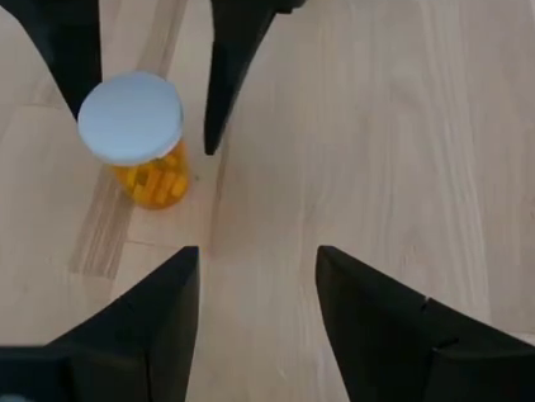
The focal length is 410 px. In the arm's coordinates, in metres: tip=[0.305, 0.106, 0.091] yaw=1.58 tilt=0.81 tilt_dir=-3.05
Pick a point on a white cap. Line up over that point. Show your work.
White cap: pixel (129, 117)
Where the gripper would land: (256, 320)
Gap right in the image ~ -0.051 m
Gap up in the image ~ 0.073 m
Image right, in the arm's axes = (cos(yaw), sin(yaw)) = (cos(1.58), sin(1.58)) = (-0.009, 1.000)
Image up, in the arm's axes = (-sin(yaw), cos(yaw)) = (-1.000, -0.009)
Move = gap right * image right + gap up * image up = -0.051 * (-0.009, 1.000) + 0.073 * (-1.000, -0.009) = (-0.073, -0.052) m
Goal = tip + move = (0.305, 0.106) + (-0.073, -0.052) = (0.232, 0.054) m
Length of the move = sqrt((-0.073)**2 + (-0.052)**2) = 0.090 m
Lined up before moving (within 0.02 m)? 0.090 >= 0.02, so no
